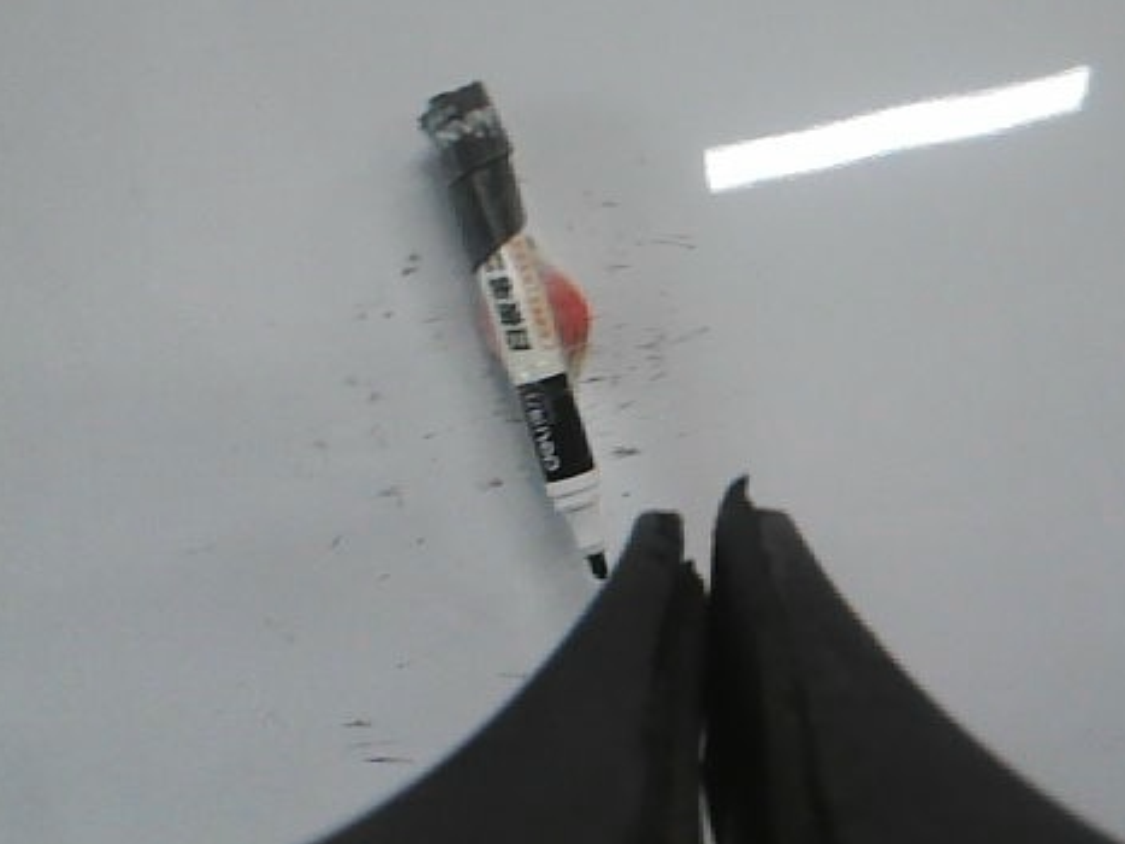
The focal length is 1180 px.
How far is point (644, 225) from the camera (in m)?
0.342
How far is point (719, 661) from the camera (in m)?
0.113
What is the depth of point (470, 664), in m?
0.348
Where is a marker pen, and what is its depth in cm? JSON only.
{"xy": [458, 121], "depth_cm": 30.9}
